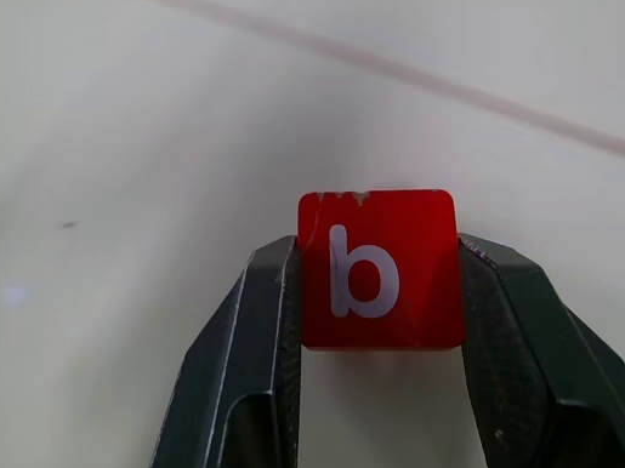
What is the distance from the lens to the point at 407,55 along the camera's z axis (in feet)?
0.509

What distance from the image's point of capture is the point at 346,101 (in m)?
0.147

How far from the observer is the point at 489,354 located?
0.077 meters

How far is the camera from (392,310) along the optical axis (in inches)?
3.72

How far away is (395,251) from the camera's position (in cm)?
9.8

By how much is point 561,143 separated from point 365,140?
0.056 metres

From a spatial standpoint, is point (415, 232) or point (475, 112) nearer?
point (415, 232)

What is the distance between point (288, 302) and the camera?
7.6 centimetres

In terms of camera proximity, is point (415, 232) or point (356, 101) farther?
point (356, 101)

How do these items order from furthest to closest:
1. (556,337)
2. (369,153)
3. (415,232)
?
(369,153)
(415,232)
(556,337)

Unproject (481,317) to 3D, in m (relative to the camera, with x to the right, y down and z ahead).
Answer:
(0.028, 0.014, 0.082)

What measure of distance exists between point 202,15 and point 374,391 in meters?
0.136

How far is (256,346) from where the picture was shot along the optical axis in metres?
0.066

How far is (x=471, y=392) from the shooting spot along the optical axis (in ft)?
0.285

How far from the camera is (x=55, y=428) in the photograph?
3.97 inches

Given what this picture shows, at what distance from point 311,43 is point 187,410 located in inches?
5.15

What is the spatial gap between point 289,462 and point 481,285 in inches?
1.68

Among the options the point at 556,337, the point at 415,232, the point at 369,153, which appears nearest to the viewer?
the point at 556,337

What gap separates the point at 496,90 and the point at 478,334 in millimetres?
94

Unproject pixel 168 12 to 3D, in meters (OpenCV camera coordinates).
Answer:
(-0.051, -0.078, 0.164)

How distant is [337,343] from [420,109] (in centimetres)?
8.2

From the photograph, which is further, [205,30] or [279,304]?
[205,30]

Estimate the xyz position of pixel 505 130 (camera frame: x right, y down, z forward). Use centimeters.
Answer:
(5.6, -3.0, 14.1)
